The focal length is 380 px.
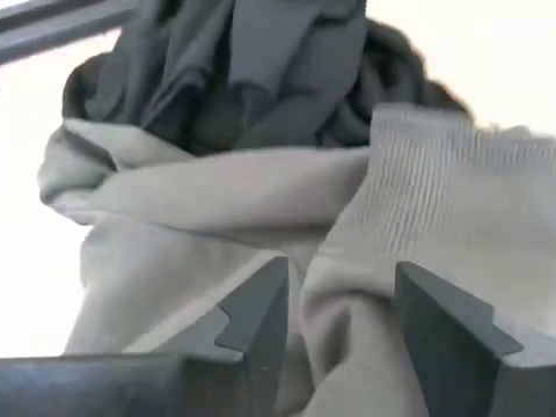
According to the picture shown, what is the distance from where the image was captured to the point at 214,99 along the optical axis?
0.233m

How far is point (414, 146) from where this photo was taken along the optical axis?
0.490 ft

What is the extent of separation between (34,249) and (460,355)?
34.8cm

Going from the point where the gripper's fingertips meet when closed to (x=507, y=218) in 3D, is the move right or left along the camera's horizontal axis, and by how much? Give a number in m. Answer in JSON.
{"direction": "right", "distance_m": 0.075}

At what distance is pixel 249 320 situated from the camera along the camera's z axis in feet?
0.224

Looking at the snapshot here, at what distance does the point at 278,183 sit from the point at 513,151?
103 mm

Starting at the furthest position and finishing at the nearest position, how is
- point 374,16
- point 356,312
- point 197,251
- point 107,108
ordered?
1. point 374,16
2. point 107,108
3. point 197,251
4. point 356,312

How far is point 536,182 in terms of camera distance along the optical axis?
0.148m

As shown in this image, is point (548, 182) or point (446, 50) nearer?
point (548, 182)

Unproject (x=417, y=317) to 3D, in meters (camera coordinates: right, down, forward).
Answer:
(0.033, 0.026, 0.085)

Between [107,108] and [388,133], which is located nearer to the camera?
[388,133]

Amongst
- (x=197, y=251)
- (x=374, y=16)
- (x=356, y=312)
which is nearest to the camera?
(x=356, y=312)

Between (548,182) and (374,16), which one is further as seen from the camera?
(374,16)

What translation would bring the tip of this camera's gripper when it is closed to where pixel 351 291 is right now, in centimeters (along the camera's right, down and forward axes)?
(0.8, 1.2, 3.2)

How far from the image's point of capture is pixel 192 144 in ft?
0.792

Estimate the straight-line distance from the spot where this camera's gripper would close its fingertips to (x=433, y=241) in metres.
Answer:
0.055

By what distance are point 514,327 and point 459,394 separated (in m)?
0.017

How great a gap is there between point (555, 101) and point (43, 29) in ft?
1.733

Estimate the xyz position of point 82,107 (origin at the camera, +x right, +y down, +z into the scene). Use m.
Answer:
(-0.166, -0.086, 0.334)

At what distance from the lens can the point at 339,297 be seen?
140 millimetres

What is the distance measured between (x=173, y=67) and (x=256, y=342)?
0.212 m

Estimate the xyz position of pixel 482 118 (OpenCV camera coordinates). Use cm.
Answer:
(17.2, -7.6, 30.2)

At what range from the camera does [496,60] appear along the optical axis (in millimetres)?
325

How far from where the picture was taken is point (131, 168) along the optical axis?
220mm

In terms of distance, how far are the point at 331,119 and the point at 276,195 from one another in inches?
2.82

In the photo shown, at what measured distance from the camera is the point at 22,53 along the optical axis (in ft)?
1.453

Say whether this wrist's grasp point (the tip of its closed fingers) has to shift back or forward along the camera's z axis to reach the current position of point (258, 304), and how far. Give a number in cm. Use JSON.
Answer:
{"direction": "back", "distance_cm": 3.3}
